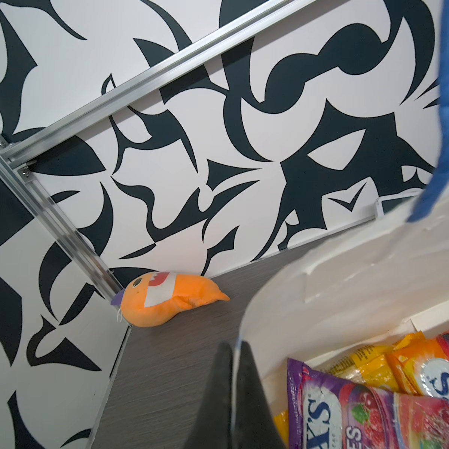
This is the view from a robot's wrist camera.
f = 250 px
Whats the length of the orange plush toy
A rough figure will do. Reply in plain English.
Lengthwise, the orange plush toy comes in at around 18 centimeters.

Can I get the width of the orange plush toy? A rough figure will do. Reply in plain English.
The width across the orange plush toy works out to 9 centimeters.

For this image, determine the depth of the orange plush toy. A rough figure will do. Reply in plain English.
From the viewpoint of this photo, the orange plush toy is 50 centimeters away.

